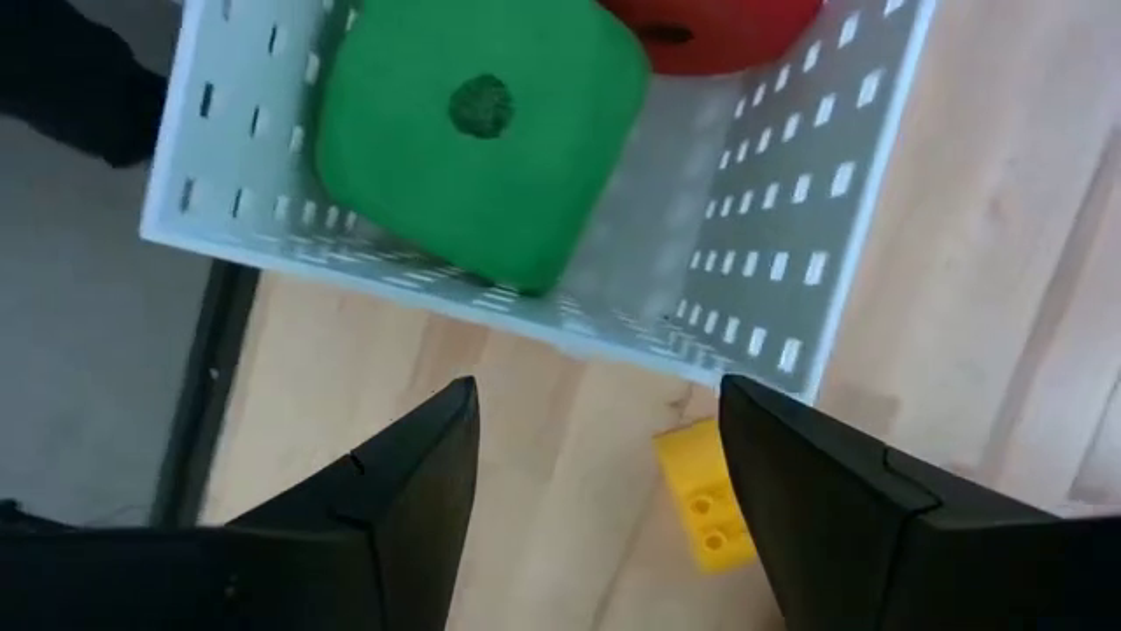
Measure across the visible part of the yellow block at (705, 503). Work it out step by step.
Actual size ~ 6.2 cm
Opposite edges: (682, 426), (726, 572)
Size in the image = sqrt((726 - 682)**2 + (572 - 426)**2) = 152 px
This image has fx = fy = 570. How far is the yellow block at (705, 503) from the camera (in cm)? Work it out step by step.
Distance from the camera = focal length * actual size / size in the image = 570 * 6.2 / 152 = 23.2 cm
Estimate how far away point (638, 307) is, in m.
0.24
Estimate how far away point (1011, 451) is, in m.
0.25
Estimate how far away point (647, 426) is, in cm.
24.3
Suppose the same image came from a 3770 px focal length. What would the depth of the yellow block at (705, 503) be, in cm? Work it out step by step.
Distance from the camera = focal length * actual size / size in the image = 3770 * 6.2 / 152 = 153.8 cm
